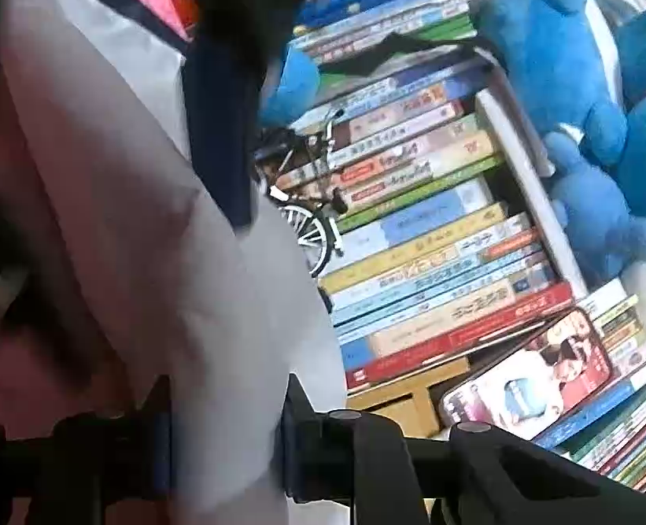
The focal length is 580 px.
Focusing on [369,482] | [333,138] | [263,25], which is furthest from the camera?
[333,138]

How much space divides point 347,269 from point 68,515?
0.46m

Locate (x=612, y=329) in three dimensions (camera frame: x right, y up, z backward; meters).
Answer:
(0.264, -0.060, -0.486)

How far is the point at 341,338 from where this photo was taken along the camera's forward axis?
0.50 m

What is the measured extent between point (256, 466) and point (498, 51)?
48.8 cm

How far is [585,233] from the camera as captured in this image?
0.48m

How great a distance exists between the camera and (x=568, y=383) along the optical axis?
465 millimetres

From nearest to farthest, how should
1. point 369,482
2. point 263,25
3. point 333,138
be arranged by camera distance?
1. point 369,482
2. point 263,25
3. point 333,138

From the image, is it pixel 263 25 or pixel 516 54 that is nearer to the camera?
pixel 263 25

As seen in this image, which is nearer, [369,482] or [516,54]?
[369,482]

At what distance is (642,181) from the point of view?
47.2 cm

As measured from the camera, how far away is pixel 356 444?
90 mm

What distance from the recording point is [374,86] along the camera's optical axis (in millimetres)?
504

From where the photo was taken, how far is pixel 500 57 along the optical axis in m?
0.50

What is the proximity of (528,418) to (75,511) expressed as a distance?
44.6 centimetres

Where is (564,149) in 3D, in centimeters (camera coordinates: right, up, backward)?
(22.0, 9.8, -49.2)

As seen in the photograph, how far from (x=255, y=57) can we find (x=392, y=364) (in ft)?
1.21

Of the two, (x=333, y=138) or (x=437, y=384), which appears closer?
(x=437, y=384)

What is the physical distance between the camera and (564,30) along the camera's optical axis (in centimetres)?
46.7

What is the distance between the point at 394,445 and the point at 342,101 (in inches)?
17.74

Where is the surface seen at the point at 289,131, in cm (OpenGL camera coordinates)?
(-2.7, 11.1, -49.1)

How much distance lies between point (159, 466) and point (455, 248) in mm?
434

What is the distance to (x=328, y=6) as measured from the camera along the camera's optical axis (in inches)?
19.45
